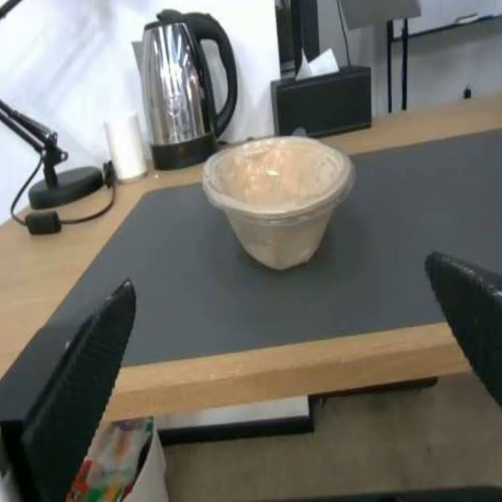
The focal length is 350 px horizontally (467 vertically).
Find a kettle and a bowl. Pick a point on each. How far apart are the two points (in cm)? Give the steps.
Kettle: at (185, 124), depth ~ 71.6 cm
Bowl: at (279, 186), depth ~ 41.9 cm
Offset across the image ~ 21.6 cm
Depth offset = 71.6 - 41.9 = 29.7 cm
Total distance = sqrt(offset across the image**2 + depth offset**2) = sqrt(21.6**2 + 29.7**2) = 36.7 cm
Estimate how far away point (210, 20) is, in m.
0.721
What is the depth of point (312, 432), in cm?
122.2
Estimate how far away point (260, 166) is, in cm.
43.9
